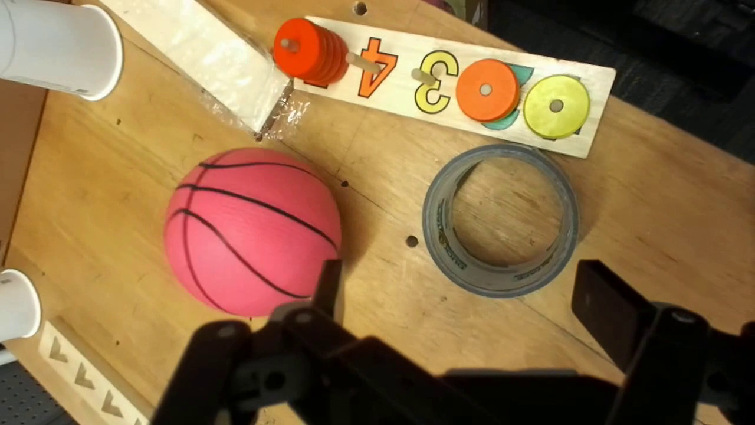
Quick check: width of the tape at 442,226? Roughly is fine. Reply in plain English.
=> 3 in
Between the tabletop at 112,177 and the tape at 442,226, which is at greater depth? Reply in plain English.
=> I think the tabletop.
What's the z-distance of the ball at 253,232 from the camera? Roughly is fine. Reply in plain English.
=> Maybe 10 in.
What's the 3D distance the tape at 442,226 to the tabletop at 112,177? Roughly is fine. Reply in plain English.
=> Straight line: 14 in.
